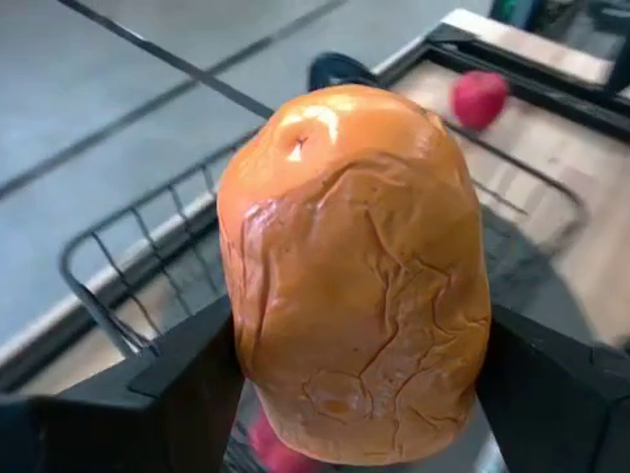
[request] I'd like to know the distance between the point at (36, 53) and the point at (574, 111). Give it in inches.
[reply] 96.2 in
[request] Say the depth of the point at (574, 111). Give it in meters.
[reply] 0.536 m
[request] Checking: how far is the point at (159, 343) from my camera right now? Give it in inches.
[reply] 2.9 in
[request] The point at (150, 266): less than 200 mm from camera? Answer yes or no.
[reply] No
